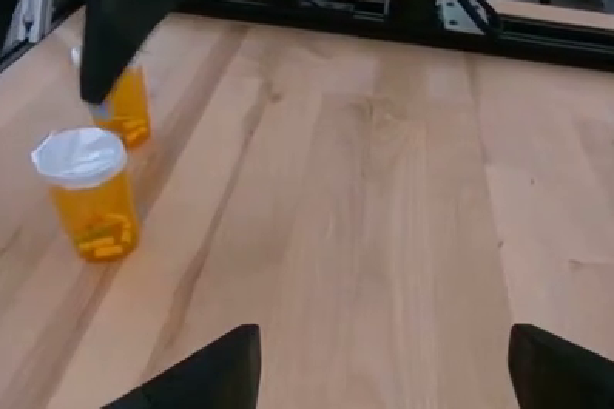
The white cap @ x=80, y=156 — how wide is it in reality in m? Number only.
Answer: 0.044
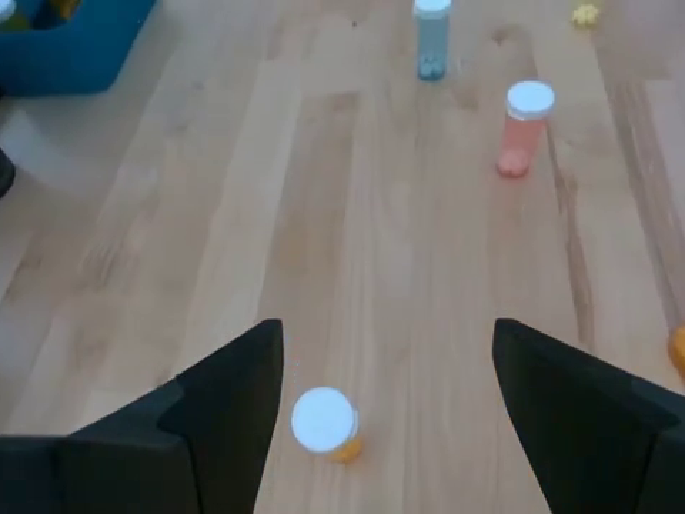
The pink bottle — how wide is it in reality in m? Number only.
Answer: 0.022
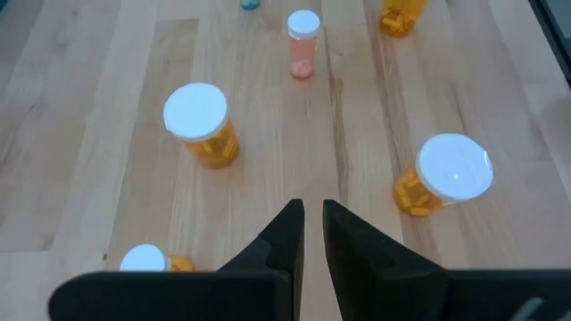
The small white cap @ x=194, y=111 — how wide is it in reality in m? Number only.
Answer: 0.045
